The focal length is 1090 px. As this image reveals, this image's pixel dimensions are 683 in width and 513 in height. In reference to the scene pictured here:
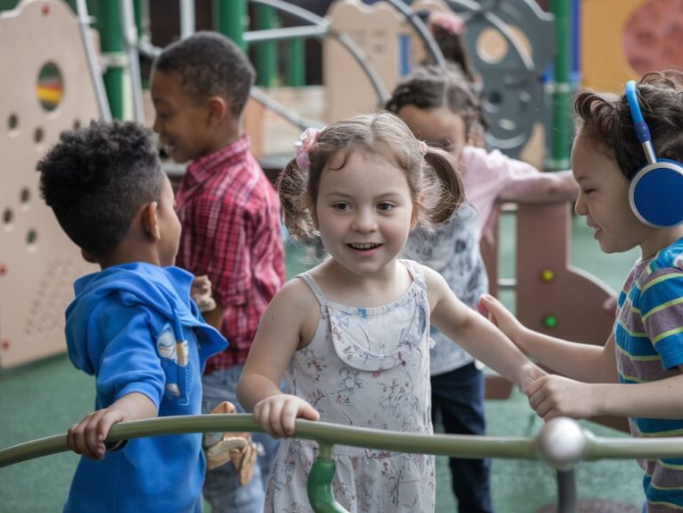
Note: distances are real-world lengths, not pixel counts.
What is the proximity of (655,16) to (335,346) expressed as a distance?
9738 millimetres

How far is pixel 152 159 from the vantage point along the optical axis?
199 cm

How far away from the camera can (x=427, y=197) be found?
1784mm

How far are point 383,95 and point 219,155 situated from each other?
3.32 metres

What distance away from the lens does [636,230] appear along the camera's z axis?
157 centimetres

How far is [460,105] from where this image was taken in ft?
9.24

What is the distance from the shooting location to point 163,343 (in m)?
1.81

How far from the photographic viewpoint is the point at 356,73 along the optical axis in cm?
750

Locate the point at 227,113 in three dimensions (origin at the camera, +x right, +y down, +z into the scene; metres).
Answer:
(-0.28, -0.36, 2.71)

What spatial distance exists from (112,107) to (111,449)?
3438mm

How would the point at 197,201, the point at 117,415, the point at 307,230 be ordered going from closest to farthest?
the point at 117,415 → the point at 307,230 → the point at 197,201

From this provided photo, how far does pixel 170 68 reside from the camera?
2.74 meters

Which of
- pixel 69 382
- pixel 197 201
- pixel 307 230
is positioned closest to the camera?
pixel 307 230

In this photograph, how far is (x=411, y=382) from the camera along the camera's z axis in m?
1.72

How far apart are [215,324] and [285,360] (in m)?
0.90

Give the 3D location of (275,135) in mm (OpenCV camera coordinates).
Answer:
(-567, -1039, 9338)

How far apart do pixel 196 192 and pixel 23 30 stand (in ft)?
6.82

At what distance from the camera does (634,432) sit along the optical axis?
1771 millimetres

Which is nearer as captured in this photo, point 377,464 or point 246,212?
point 377,464

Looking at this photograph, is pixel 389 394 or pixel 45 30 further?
pixel 45 30

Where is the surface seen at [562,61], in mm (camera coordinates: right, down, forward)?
(1586, -1398, 7739)

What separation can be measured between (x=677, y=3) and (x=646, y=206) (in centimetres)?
970

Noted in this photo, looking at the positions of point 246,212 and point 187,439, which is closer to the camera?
point 187,439
